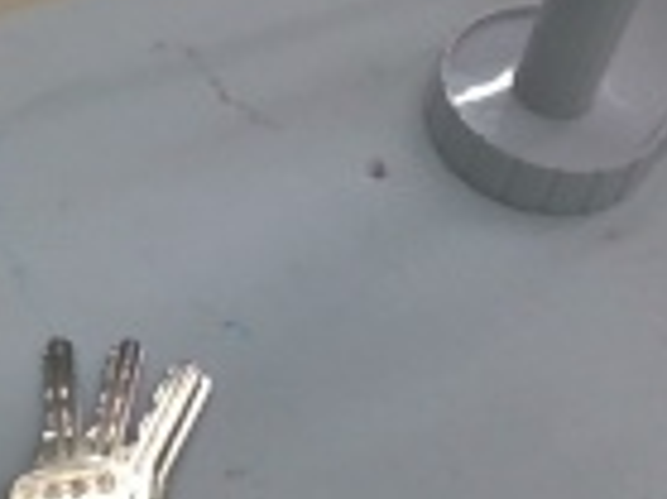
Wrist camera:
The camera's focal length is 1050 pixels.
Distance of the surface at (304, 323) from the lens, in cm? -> 23.8 centimeters
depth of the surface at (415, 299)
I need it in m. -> 0.246 meters
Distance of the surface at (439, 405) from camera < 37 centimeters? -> Yes
